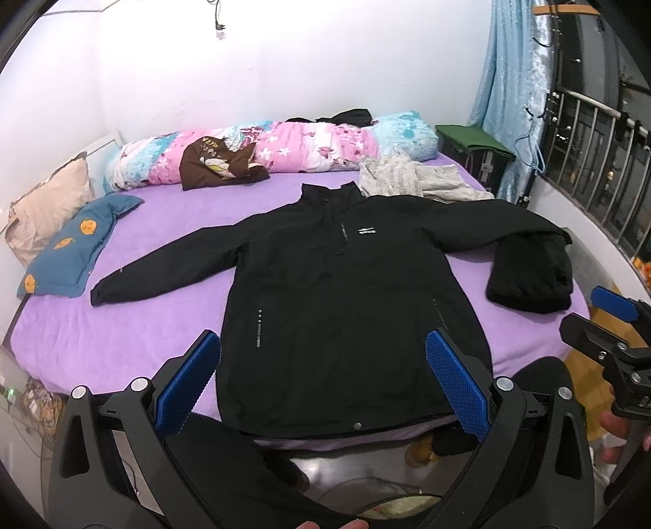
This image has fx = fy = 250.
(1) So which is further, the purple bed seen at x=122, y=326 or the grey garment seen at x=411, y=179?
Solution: the grey garment
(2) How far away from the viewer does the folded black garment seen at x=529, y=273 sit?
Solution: about 450mm
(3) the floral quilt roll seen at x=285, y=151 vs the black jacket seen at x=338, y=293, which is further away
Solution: the floral quilt roll
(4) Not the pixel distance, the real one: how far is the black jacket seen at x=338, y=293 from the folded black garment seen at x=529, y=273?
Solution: about 478mm
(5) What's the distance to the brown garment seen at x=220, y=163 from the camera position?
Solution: about 1029mm
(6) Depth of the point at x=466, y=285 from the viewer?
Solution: about 585mm
